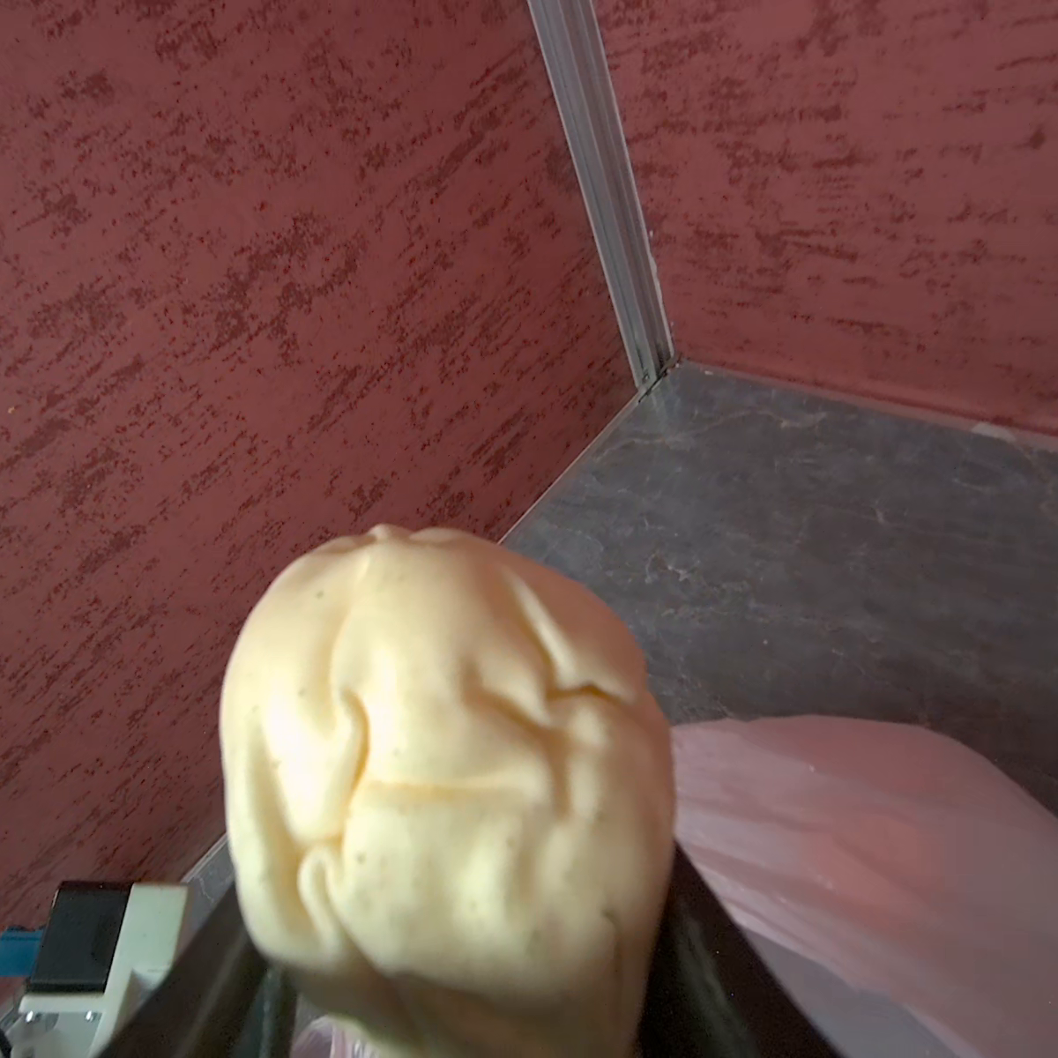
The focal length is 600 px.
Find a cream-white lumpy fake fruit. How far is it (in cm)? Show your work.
Location: (444, 736)
Edge pixels: (225, 792), (673, 792)
Apparent size = 673 - 225 = 448 px
True size: about 5.5 cm
Depth = focal length * true size / apparent size = 600 * 5.5 / 448 = 7.4 cm
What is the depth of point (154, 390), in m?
0.403
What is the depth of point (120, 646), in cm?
44.7
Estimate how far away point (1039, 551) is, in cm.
36.2
